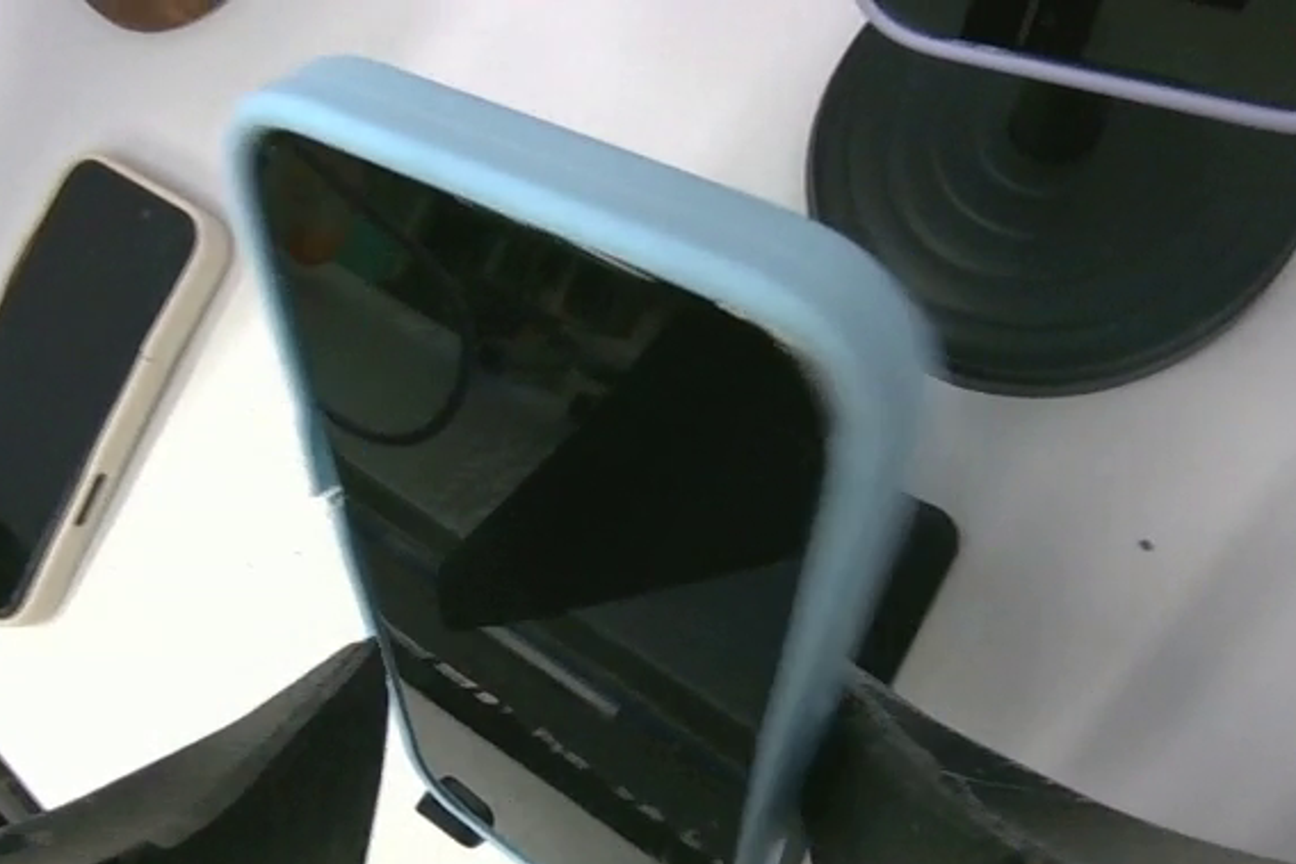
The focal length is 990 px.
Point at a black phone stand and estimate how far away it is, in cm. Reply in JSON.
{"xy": [1087, 222], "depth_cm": 22.0}
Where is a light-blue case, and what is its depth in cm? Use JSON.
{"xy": [717, 240], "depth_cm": 7.5}
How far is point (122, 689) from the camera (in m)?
0.31
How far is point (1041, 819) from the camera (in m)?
0.08
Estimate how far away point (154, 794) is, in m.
0.09
